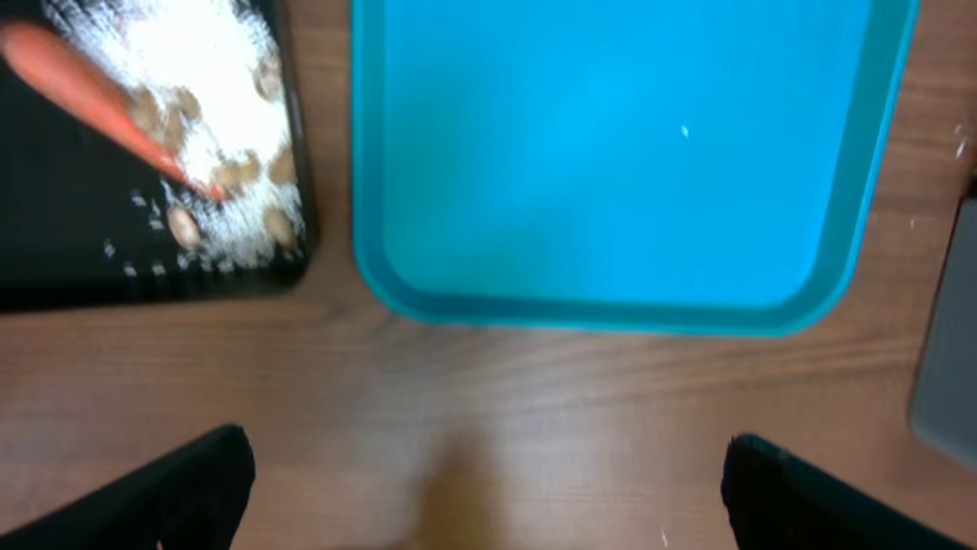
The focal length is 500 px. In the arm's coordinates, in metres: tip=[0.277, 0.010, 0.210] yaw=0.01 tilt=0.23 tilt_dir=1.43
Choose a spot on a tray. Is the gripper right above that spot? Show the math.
Tray: at (619, 150)
Where the gripper would land: (475, 252)
Offset right in the picture: about 0.084 m
Offset up in the picture: about 0.061 m
Picture right, in the arm's axes = (cos(yaw), sin(yaw)) = (cos(0.01), sin(0.01)) = (1.000, 0.010)
Picture up, in the arm's axes = (-sin(yaw), cos(yaw)) = (-0.010, 1.000)
Move = offset right * picture right + offset up * picture up = 0.084 * (1.000, 0.010) + 0.061 * (-0.010, 1.000) = (0.083, 0.062) m
Goal = tip + move = (0.277, 0.010) + (0.083, 0.062) = (0.360, 0.072) m
Length of the move = sqrt(0.083^2 + 0.062^2) = 0.104 m
Lined up (within 0.02 m)? 0.104 >= 0.02, so no
